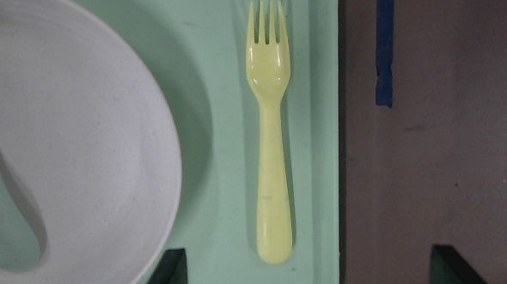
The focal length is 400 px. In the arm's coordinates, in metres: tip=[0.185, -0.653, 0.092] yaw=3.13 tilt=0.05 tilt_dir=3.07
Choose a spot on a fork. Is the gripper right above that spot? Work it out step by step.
Fork: pixel (271, 155)
Going straight down, the gripper lands at: (290, 193)
Offset right in the picture: about -0.011 m
Offset up in the picture: about 0.024 m
Picture right, in the arm's axes = (cos(yaw), sin(yaw)) = (cos(3.13), sin(3.13)) = (-1.000, 0.012)
Picture up, in the arm's axes = (-sin(yaw), cos(yaw)) = (-0.012, -1.000)
Move = offset right * picture right + offset up * picture up = -0.011 * (-1.000, 0.012) + 0.024 * (-0.012, -1.000) = (0.011, -0.024) m
Goal = tip + move = (0.185, -0.653) + (0.011, -0.024) = (0.196, -0.677) m
Distance to move = sqrt(0.011^2 + (-0.024)^2) = 0.026 m
Lined up (within 0.02 m)? 0.026 >= 0.02, so no
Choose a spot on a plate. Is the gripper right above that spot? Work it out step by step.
Plate: pixel (85, 147)
Going straight down, the gripper lands at: (290, 193)
Offset right in the picture: about -0.119 m
Offset up in the picture: about 0.034 m
Picture right, in the arm's axes = (cos(yaw), sin(yaw)) = (cos(3.13), sin(3.13)) = (-1.000, 0.012)
Picture up, in the arm's axes = (-sin(yaw), cos(yaw)) = (-0.012, -1.000)
Move = offset right * picture right + offset up * picture up = -0.119 * (-1.000, 0.012) + 0.034 * (-0.012, -1.000) = (0.119, -0.035) m
Goal = tip + move = (0.185, -0.653) + (0.119, -0.035) = (0.304, -0.688) m
Distance to move = sqrt(0.119^2 + (-0.035)^2) = 0.124 m
Lined up (within 0.02 m)? 0.124 >= 0.02, so no
